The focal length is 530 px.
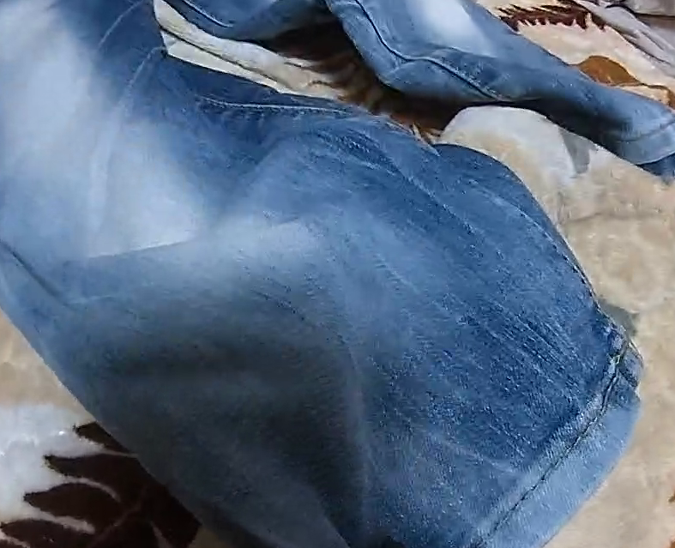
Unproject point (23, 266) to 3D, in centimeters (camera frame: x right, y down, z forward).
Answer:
(-10.9, -0.9, 16.3)

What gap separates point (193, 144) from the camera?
0.18m

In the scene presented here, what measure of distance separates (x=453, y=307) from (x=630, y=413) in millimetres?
60

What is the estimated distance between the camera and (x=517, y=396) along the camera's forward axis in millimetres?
129

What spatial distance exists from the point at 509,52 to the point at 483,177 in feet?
0.63

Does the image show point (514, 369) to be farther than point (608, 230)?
No

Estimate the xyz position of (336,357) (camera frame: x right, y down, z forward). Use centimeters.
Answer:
(0.0, 2.0, 12.7)

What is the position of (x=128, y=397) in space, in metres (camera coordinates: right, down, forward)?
(-0.052, 0.029, 0.122)

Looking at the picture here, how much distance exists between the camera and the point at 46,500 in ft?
0.45

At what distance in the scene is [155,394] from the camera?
12.1 cm

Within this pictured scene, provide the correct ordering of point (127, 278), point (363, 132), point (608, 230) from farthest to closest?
point (608, 230), point (363, 132), point (127, 278)

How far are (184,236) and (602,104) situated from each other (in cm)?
18.8

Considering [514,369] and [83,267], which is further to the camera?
[83,267]

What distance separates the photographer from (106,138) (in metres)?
0.19

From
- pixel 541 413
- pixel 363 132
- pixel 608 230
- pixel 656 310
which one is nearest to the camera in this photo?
pixel 541 413

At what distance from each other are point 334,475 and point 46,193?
15.9 cm

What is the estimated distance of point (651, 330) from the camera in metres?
0.20

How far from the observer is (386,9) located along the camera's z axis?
23.8 cm

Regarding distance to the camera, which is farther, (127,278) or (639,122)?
(639,122)

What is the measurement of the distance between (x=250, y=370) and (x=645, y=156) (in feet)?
0.70

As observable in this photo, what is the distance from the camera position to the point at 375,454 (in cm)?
12.0

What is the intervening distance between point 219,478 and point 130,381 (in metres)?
0.04

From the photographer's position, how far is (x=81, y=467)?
14.3 cm
